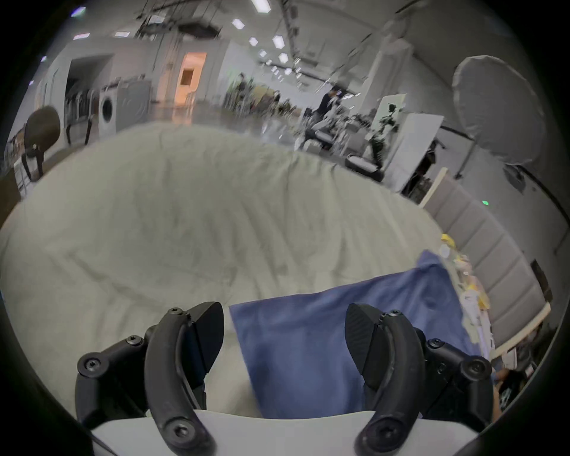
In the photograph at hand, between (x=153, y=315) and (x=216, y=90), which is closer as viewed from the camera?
(x=153, y=315)

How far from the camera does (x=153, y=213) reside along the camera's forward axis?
0.732 feet

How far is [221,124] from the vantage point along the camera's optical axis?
9.581 feet

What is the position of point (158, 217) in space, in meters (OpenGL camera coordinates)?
(-0.204, 0.019, -0.223)

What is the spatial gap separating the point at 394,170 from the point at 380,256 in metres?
3.168

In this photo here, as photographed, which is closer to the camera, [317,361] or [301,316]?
[317,361]

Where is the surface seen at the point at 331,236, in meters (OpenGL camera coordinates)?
(0.096, -0.015, -0.341)

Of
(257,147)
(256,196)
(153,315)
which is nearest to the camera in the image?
(153,315)

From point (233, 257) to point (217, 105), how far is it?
22.169 feet

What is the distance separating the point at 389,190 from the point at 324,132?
127.19 inches

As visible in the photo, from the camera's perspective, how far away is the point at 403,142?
252.1cm

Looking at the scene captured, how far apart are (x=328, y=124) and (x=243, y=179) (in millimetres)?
3876

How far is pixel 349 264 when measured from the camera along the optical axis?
0.296 m

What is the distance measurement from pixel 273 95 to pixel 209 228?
652.2cm

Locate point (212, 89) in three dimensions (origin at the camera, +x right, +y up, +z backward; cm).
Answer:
(-259.7, 497.4, -431.3)

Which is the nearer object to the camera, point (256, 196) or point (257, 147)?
point (256, 196)

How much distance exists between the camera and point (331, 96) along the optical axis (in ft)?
10.029

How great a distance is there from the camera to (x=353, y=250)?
0.332m

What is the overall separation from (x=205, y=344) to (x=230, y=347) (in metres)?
0.087

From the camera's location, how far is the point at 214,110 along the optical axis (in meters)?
4.007

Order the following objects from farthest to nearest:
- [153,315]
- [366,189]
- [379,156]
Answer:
1. [379,156]
2. [366,189]
3. [153,315]

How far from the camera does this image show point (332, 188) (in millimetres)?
543

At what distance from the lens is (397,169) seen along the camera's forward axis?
8.482ft
